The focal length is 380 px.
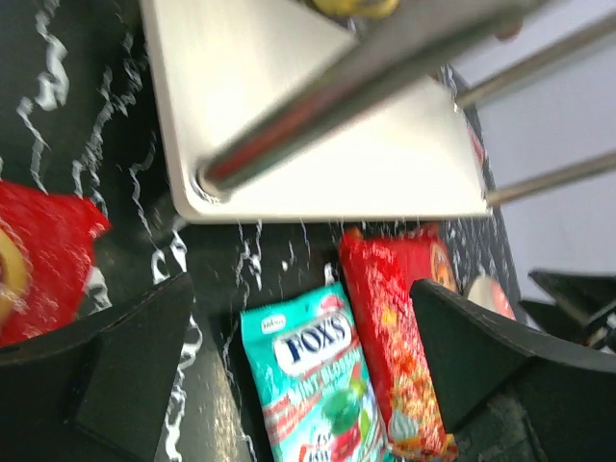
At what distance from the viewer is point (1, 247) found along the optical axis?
154 millimetres

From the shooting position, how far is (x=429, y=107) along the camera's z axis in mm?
491

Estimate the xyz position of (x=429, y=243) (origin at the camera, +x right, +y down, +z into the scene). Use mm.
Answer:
(143, 11, 445)

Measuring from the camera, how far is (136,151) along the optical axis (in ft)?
0.848

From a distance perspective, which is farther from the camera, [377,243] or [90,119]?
[377,243]

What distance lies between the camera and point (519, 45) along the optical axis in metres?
0.790

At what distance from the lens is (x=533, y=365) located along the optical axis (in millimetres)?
72

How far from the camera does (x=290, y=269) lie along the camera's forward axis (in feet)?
1.087

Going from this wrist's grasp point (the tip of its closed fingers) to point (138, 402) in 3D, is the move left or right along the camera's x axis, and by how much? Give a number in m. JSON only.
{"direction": "left", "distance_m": 0.043}

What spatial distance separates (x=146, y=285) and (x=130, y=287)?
10 mm

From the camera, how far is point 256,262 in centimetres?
30.8

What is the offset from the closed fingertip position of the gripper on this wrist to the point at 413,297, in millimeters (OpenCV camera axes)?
(43, 6, -1)

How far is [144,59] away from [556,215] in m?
0.807

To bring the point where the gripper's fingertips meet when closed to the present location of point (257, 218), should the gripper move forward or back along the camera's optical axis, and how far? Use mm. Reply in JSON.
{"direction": "forward", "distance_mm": 95}

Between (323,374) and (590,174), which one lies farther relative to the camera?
(590,174)

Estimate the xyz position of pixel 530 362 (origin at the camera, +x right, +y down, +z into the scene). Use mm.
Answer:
(44, 25, 73)

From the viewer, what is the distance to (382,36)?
12.7 cm

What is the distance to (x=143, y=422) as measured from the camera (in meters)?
0.101

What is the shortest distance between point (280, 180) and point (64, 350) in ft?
0.654

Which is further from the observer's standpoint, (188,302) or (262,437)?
(262,437)

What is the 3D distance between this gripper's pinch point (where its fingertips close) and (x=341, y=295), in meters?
0.217

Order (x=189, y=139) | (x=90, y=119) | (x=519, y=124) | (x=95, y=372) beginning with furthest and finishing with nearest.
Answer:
1. (x=519, y=124)
2. (x=90, y=119)
3. (x=189, y=139)
4. (x=95, y=372)

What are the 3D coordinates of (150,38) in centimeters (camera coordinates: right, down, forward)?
(-9.5, -11.8, 22.3)

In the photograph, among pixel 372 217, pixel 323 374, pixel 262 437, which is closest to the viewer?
pixel 262 437

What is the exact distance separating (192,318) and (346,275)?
0.519 ft

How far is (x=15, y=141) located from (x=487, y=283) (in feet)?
2.011

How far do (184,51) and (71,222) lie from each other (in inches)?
4.79
